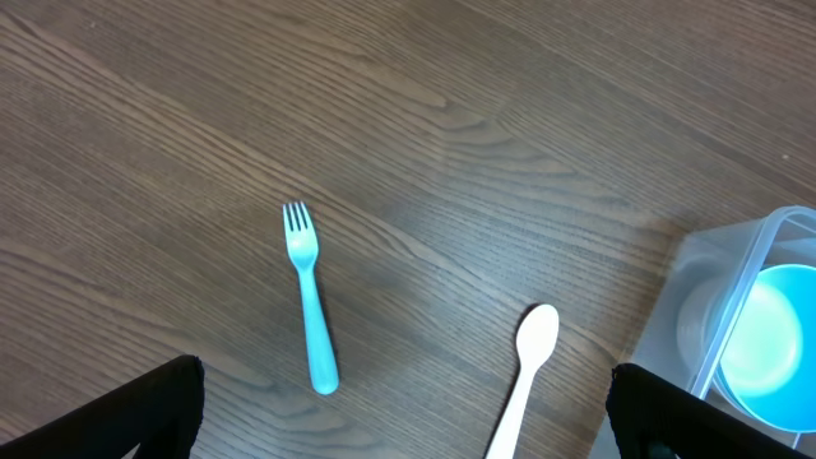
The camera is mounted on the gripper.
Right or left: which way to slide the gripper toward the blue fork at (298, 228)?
Left.
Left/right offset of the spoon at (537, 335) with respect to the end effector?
0.107 meters right.
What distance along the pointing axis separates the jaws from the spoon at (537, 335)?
0.202 meters.
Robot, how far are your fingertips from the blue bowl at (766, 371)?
0.392 meters.
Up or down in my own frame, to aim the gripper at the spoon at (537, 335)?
Down.
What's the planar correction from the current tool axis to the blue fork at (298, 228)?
0.092 meters left and 0.078 meters down.
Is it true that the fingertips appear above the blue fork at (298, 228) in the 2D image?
No.
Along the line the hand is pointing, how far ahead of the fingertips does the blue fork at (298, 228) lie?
0.239 meters.
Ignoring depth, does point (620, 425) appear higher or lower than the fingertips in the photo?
Lower.
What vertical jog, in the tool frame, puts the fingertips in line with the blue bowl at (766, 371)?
0.181 meters down.
